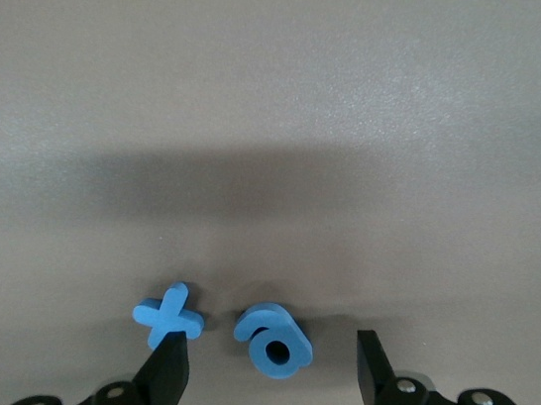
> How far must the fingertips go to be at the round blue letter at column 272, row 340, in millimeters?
About 3 mm.
